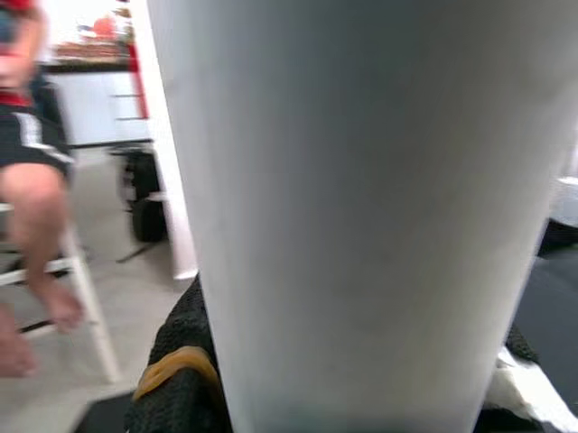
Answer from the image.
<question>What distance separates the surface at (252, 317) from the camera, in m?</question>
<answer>0.059 m</answer>
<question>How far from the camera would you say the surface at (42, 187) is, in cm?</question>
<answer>80.4 cm</answer>
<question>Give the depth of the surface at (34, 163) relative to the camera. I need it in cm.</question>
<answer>80.8 cm</answer>
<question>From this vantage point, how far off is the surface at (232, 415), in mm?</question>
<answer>64 mm</answer>
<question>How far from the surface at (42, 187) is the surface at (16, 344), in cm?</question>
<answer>44.0 cm</answer>
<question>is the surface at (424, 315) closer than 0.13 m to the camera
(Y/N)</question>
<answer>Y</answer>
